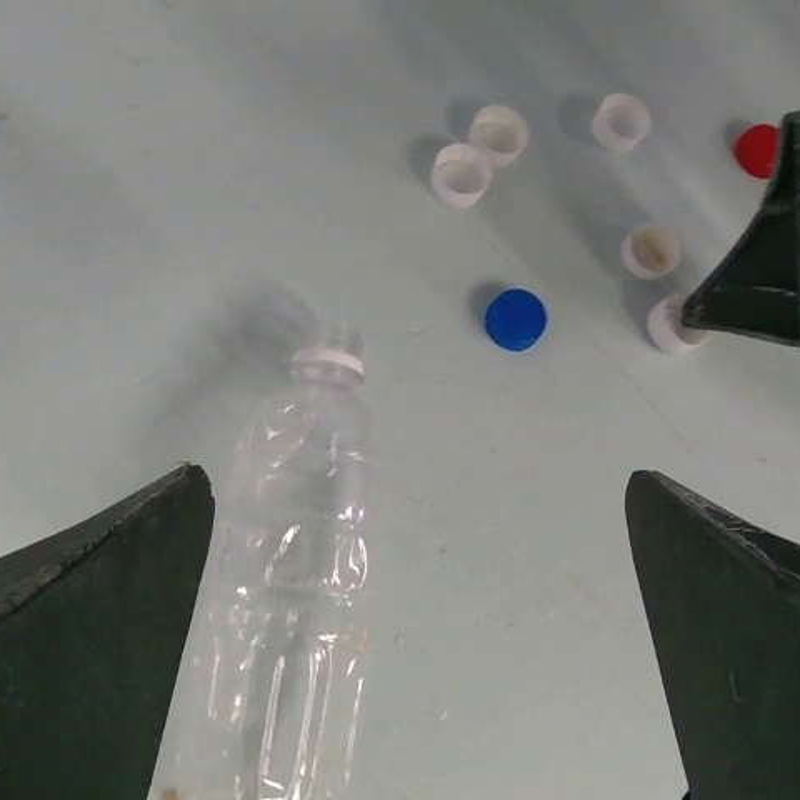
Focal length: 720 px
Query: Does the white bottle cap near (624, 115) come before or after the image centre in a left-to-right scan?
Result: after
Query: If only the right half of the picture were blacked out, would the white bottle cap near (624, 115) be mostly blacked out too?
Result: yes
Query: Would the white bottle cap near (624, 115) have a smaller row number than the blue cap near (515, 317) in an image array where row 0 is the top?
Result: yes
